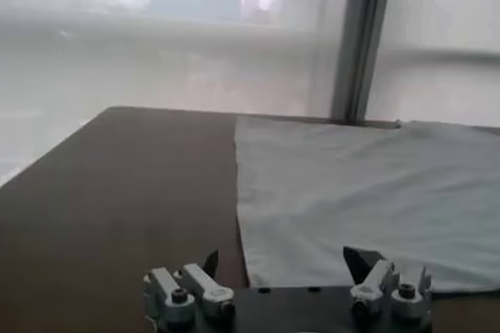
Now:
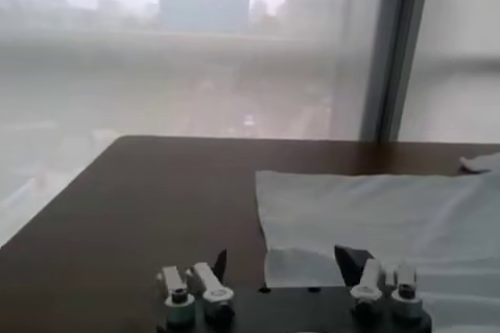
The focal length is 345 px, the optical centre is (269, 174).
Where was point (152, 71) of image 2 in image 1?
[142, 53]
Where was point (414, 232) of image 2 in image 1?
[355, 179]
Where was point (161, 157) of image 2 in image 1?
[149, 123]
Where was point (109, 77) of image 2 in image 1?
[102, 58]
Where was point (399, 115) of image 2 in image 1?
[366, 99]
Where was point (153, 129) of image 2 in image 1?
[142, 107]
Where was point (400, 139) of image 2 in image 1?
[366, 118]
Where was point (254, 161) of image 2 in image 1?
[230, 128]
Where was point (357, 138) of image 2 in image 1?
[328, 116]
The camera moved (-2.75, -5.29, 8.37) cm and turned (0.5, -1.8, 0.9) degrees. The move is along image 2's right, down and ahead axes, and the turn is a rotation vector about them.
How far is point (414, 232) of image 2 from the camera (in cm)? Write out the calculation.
Same point in image 1: (355, 179)
Lens distortion: small
With the camera's turn undone = (355, 179) rotated by (-0.5, 1.8, -0.9) degrees = (367, 181)
Shift in y = 181 − 232 = -51 px
Pixels from centre = 181 − 174 = 7 px
Depth = (focal length × move down − pixels from centre × move ahead) / shift = (345 × (-5.29) − 7 × 8.37) / (-51) = (-1825.05 − 58.59) / (-51) = -1883.64 / (-51) = 36.9 cm
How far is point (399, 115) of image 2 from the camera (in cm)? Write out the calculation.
Same point in image 1: (366, 99)
Lens distortion: small
With the camera's turn undone = (366, 99) rotated by (-0.5, 1.8, -0.9) degrees = (376, 100)
Shift in x = 376 − 399 = -23 px
Pixels from centre = 376 − 269 = 107 px
Depth = (focal length × move right − pixels from centre × move ahead) / shift = (345 × (-2.75) − 107 × 8.37) / (-23) = (-948.75 − 895.59) / (-23) = -1844.34 / (-23) = 80.2 cm
